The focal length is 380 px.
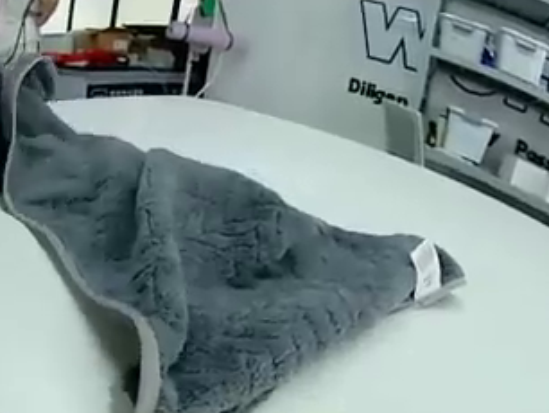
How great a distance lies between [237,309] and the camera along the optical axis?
21.0cm

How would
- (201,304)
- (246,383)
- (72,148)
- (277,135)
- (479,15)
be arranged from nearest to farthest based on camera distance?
(246,383)
(201,304)
(72,148)
(277,135)
(479,15)

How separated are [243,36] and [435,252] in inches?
111.12

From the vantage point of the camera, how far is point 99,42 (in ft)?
7.541

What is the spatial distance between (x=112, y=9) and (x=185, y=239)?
4873 millimetres

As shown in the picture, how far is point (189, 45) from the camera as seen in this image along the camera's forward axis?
2.468m

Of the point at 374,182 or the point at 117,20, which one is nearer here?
the point at 374,182

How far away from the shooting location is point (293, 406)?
183 mm

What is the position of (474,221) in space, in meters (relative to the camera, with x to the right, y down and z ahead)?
(0.380, 0.020, 0.645)

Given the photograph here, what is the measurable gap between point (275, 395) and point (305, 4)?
287.4 cm

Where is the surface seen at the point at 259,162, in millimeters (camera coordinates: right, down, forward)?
(-25, -73, 630)

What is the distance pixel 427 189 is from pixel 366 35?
2.120m

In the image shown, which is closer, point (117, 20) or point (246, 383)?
point (246, 383)

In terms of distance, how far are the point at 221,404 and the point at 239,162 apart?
1.574ft

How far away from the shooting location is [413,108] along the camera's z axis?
249.2 cm

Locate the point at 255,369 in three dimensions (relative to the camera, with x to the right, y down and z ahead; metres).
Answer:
(-0.008, 0.079, 0.173)

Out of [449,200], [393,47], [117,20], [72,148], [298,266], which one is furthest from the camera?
[117,20]

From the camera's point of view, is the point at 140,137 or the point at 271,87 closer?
the point at 140,137

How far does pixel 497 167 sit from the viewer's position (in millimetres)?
2270

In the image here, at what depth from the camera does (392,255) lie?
11.96 inches

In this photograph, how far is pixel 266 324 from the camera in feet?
0.652

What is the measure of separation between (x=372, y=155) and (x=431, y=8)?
2.006 metres

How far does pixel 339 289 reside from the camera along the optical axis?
0.249 meters
